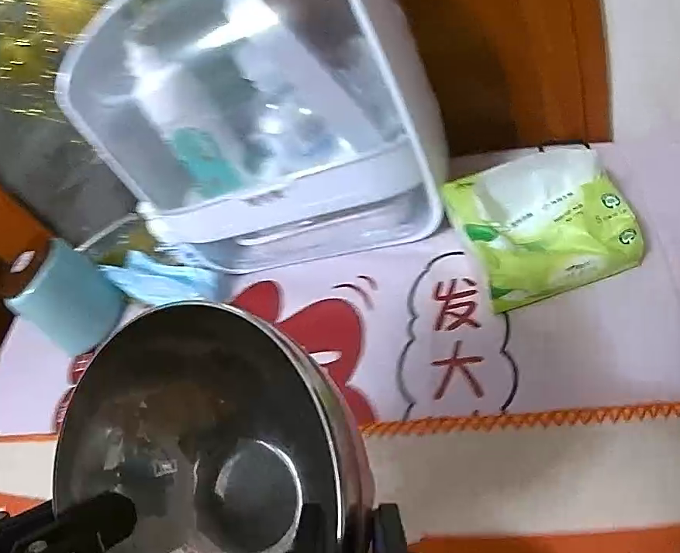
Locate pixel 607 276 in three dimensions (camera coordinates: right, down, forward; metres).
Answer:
(0.203, -0.010, 0.324)

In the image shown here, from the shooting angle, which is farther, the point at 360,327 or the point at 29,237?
the point at 29,237

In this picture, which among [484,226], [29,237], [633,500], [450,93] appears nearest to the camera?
[633,500]

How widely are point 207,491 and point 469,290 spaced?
0.27m

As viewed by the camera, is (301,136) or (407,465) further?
(301,136)

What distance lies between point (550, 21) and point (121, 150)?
1.279 feet

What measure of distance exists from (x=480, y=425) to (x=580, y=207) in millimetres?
172

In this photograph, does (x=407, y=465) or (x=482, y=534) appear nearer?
(x=482, y=534)

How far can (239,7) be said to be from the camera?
27.0 cm

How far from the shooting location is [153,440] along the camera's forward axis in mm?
154

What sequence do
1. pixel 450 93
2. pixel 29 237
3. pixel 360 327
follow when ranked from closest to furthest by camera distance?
pixel 360 327 < pixel 450 93 < pixel 29 237

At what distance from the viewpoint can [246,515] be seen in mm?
158

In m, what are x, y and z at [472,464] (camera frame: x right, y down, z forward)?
(0.087, 0.119, 0.281)

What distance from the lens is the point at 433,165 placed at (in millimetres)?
364

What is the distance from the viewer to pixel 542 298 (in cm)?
33.7

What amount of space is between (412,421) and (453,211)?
0.526 ft

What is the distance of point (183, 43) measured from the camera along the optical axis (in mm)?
340

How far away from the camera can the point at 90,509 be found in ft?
0.44

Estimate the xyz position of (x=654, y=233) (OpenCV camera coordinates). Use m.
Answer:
(0.264, -0.053, 0.340)

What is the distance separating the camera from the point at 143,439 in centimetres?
15.3

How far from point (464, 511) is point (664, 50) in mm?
450

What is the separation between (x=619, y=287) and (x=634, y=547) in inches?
7.61

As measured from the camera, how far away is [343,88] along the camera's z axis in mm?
315
